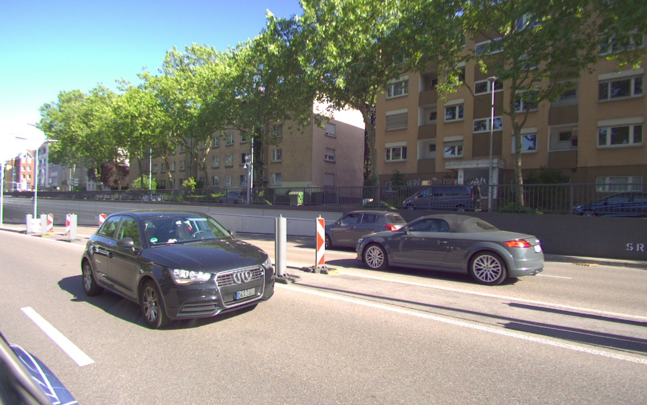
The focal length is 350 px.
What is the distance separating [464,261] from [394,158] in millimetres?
24546

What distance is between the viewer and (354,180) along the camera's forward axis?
4272 cm

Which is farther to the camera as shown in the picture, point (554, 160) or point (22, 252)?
point (554, 160)

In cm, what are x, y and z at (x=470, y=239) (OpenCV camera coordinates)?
(288, 72, 689)

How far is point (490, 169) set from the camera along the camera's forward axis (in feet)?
76.9

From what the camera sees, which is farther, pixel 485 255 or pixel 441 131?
pixel 441 131

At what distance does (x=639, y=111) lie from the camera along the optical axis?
66.4 feet

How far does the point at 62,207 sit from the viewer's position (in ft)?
160

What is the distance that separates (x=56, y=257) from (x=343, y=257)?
921 centimetres

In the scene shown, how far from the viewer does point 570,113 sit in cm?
2233

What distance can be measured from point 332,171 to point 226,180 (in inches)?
635

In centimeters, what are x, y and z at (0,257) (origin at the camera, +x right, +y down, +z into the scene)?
(-1077, 176, 1138)

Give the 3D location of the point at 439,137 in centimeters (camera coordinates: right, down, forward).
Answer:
(924, -501, 2785)

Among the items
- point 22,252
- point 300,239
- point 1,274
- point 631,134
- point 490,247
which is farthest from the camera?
point 631,134

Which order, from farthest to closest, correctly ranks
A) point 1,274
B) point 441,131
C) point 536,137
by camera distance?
point 441,131
point 536,137
point 1,274

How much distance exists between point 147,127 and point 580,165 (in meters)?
40.6

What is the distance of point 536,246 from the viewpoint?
619 centimetres

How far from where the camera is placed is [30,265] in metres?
9.43

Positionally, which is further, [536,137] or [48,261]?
[536,137]

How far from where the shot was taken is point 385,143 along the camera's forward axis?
31077 millimetres

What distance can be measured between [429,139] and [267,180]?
2026cm

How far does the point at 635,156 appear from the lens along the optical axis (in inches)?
800

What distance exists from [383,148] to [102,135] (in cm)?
4350
